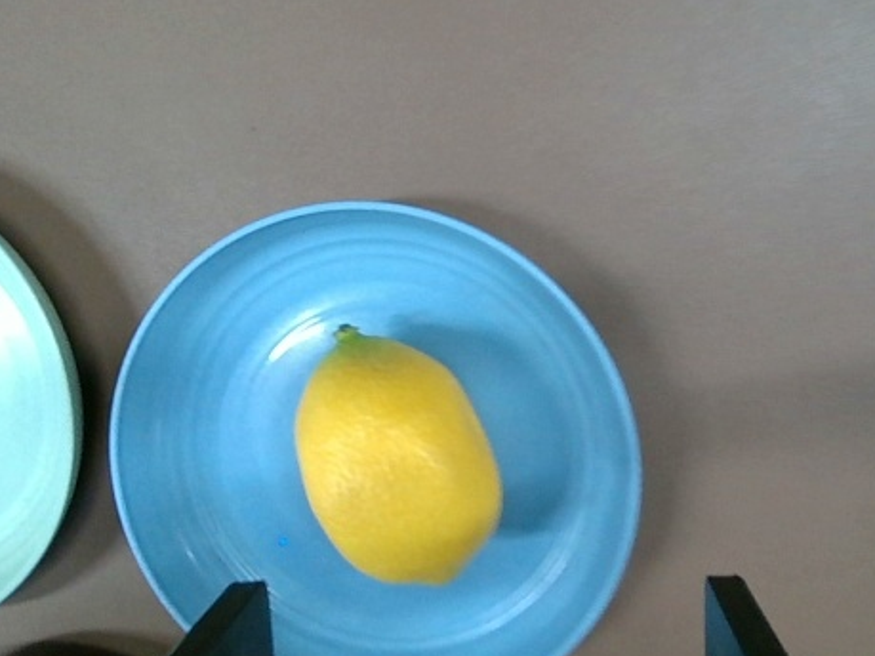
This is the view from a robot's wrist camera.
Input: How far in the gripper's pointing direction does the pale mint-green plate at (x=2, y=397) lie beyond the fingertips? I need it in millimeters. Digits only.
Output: 136
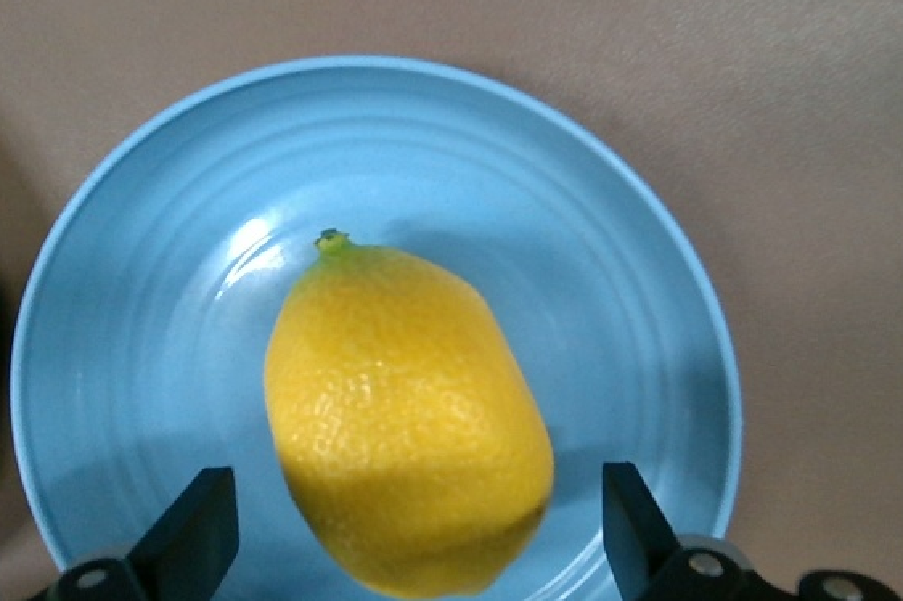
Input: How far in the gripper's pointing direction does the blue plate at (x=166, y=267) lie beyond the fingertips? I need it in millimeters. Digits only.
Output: 20
